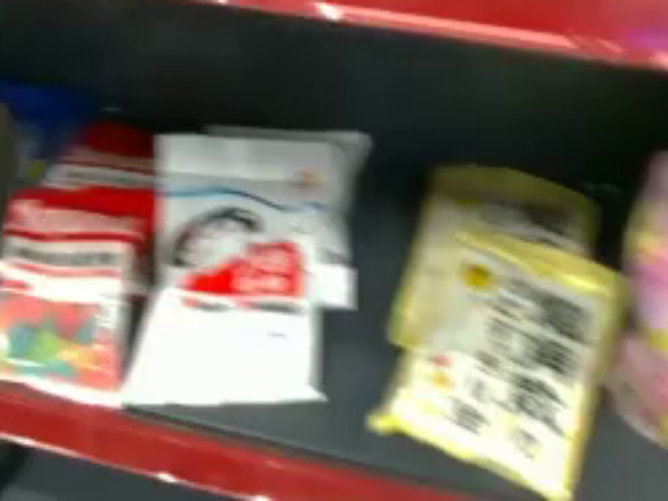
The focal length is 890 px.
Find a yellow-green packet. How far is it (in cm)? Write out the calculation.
Location: (502, 343)
Endpoints: (431, 325), (599, 392)
Apparent span = sqrt((599 - 431)**2 + (392 - 325)**2) = 181 px
Real span ~ 12.3 cm
Distance from the camera = focal length * real span / apparent span = 890 * 12.3 / 181 = 60.5 cm
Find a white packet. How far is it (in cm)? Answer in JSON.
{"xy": [241, 265], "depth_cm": 66.7}
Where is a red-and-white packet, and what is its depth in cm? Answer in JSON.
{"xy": [55, 289], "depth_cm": 67.2}
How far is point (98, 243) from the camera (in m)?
0.680
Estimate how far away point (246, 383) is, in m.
0.633
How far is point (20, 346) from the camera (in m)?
0.658
